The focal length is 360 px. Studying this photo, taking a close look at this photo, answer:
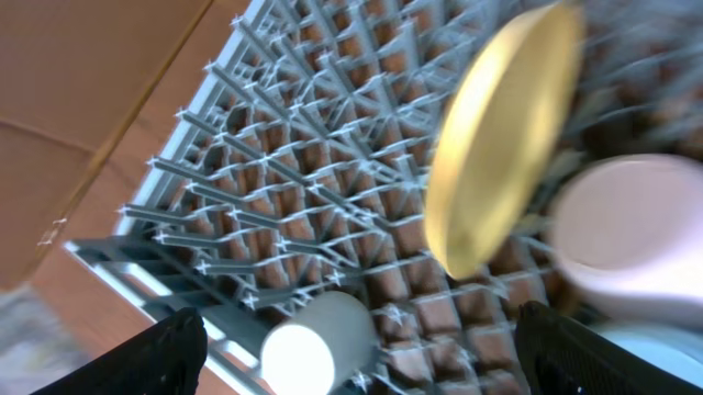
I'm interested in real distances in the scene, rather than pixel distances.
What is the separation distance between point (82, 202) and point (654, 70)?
0.658m

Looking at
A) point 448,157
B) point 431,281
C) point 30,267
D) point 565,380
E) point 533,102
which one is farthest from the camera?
point 30,267

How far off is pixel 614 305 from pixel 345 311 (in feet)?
0.623

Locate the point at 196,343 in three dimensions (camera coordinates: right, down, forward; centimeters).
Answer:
(-4.1, 3.8, 9.1)

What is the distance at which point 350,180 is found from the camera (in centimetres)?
37.1

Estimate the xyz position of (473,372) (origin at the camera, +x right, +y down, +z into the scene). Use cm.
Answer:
(10.2, 15.0, 30.3)

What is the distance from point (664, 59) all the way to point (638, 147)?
8.4 centimetres

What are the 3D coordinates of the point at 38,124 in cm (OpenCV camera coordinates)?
(-34.8, -8.1, 38.8)

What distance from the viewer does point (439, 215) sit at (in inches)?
7.55

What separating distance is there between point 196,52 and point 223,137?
22.1cm

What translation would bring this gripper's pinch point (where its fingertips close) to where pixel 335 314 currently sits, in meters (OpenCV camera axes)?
(-0.015, 0.060, 0.193)

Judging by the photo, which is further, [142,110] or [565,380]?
[142,110]

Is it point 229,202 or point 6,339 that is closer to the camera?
point 229,202

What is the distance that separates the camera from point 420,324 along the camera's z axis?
32.8 cm

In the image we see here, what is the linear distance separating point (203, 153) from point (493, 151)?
12.51 inches

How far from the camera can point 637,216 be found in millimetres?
221

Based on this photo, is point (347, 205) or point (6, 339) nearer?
point (347, 205)

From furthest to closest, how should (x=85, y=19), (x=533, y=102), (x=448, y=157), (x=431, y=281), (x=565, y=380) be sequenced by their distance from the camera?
(x=85, y=19) > (x=431, y=281) > (x=533, y=102) > (x=448, y=157) > (x=565, y=380)

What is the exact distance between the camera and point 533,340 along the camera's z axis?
0.254ft

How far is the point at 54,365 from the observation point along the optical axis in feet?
1.893

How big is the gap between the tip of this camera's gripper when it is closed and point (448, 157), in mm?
108

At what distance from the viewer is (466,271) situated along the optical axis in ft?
0.857

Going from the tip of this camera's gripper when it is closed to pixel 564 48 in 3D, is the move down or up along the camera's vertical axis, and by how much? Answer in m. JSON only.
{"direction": "up", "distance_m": 0.136}

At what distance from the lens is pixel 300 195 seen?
37.8 centimetres

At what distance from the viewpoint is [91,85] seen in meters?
0.411

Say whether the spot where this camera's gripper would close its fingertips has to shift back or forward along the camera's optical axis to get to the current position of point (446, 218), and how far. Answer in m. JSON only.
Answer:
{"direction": "forward", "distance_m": 0.097}

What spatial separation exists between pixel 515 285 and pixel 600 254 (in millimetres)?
97
